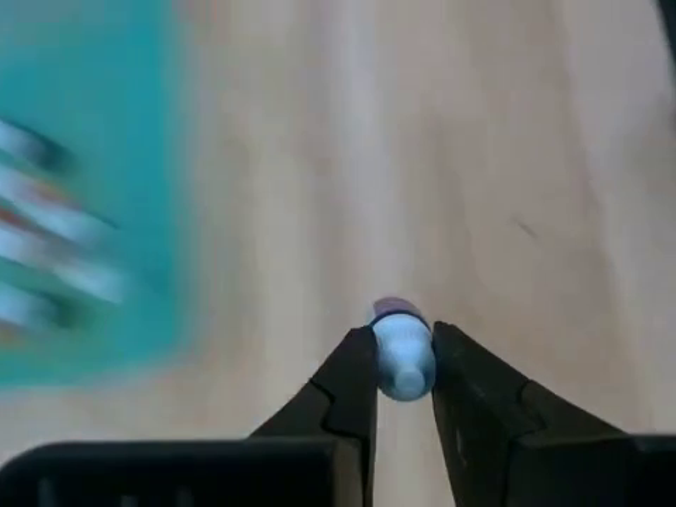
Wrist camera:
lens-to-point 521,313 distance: 210mm
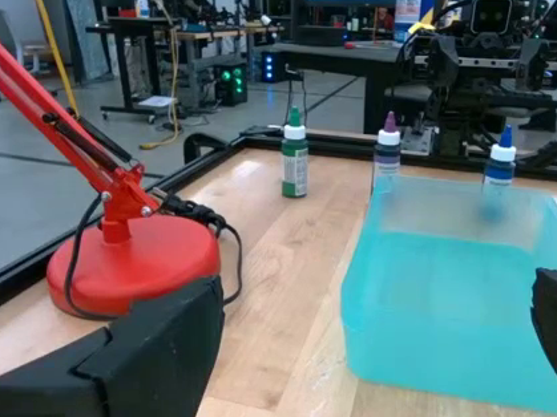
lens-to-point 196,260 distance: 402mm
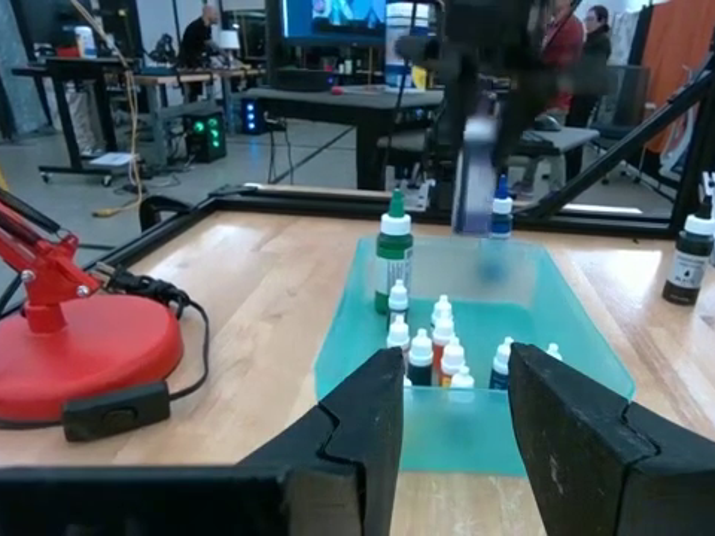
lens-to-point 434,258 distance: 500mm
